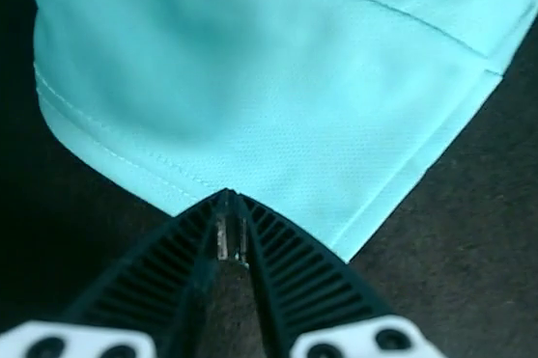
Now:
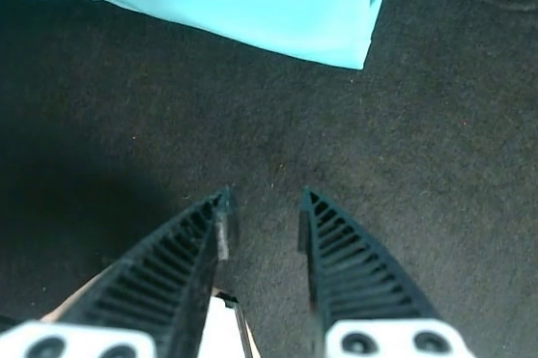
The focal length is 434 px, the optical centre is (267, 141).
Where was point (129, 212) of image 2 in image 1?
[73, 275]
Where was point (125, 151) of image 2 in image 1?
[78, 187]
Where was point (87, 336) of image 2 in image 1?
on the gripper
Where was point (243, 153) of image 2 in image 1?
hidden
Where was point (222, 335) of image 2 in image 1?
out of view
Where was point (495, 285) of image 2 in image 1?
out of view
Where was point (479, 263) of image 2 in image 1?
out of view
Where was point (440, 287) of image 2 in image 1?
out of view
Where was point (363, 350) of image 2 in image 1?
on the gripper
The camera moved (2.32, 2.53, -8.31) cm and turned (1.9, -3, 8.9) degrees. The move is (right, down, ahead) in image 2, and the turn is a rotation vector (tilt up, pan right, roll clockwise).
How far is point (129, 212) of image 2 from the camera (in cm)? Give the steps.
In image 1: (73, 275)
Lens distortion: small
Without the rotation = (73, 275) rotated by (-1.9, 3, -8.9) degrees = (121, 315)
Disparity in y = 315 - 212 = 103 px
Pixels from centre = 315 - 141 = 174 px
Depth = (focal length · move down - pixels from centre · move ahead) / disparity = (434 · 2.53 - 174 · (-8.31)) / 103 = (1098.02 - (-1445.94)) / 103 = 2543.96 / 103 = 24.7 cm
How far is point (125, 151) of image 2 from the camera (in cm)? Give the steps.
In image 1: (78, 187)
Lens distortion: small
Without the rotation = (78, 187) rotated by (-1.9, 3, -8.9) degrees = (114, 227)
Disparity in y = 227 - 151 = 76 px
Pixels from centre = 227 - 141 = 86 px
Depth = (focal length · move down - pixels from centre · move ahead) / disparity = (434 · 2.53 - 86 · (-8.31)) / 76 = (1098.02 - (-714.66)) / 76 = 1812.68 / 76 = 23.9 cm
